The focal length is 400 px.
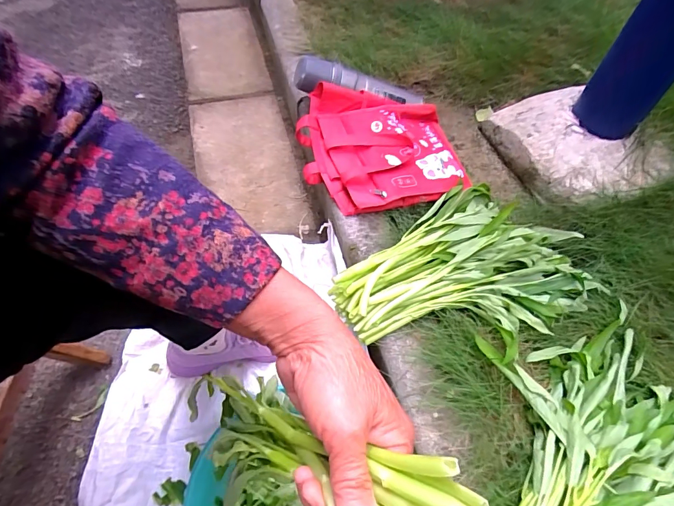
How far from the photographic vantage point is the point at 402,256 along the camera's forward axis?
1.958 feet

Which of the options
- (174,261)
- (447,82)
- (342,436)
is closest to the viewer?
(342,436)

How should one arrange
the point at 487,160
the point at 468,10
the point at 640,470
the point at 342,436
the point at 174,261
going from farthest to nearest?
the point at 468,10 > the point at 487,160 > the point at 640,470 > the point at 174,261 > the point at 342,436

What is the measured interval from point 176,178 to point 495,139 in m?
0.812

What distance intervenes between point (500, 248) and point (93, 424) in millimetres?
702

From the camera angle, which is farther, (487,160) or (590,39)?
(590,39)

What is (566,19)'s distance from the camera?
3.449 feet

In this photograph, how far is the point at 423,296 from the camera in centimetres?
58.5

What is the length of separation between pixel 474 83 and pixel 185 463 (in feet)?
3.311

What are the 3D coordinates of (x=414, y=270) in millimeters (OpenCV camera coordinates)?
(118, 27, 599)

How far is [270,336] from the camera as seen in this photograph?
24.8 centimetres

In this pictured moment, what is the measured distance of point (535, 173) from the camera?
800 mm

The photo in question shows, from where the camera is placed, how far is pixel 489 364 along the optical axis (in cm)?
54.4

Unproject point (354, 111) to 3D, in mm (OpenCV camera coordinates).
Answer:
(35, -282, 790)

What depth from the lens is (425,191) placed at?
710 millimetres

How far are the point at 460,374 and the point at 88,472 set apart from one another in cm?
51.9

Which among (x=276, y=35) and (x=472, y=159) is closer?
(x=472, y=159)

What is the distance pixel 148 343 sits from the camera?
26.70 inches

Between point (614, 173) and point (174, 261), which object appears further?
point (614, 173)

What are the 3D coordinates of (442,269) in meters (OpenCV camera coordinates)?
(0.158, 0.025, 0.592)

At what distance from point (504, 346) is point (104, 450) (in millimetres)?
581

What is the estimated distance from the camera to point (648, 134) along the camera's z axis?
2.611 ft

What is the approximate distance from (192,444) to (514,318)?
529 mm
